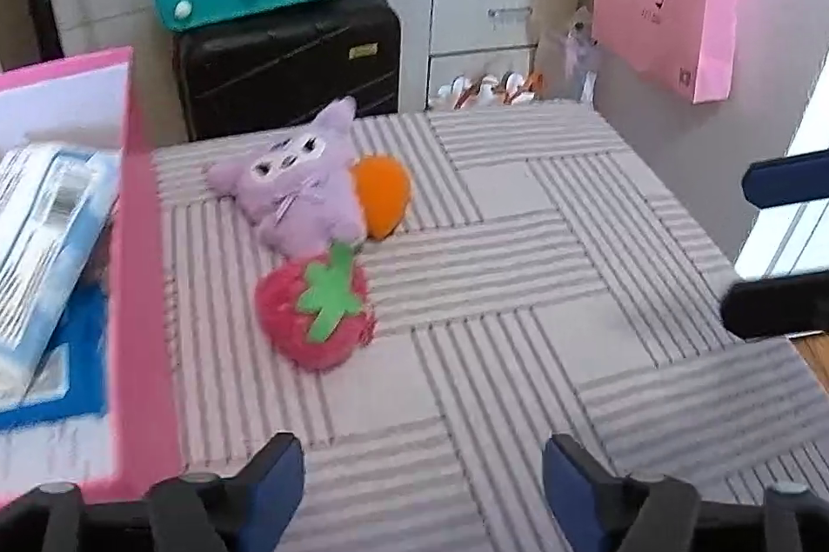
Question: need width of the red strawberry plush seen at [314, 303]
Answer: roughly 56mm

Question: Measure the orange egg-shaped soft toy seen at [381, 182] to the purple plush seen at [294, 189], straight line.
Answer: roughly 53mm

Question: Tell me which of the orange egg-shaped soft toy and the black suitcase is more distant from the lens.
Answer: the black suitcase

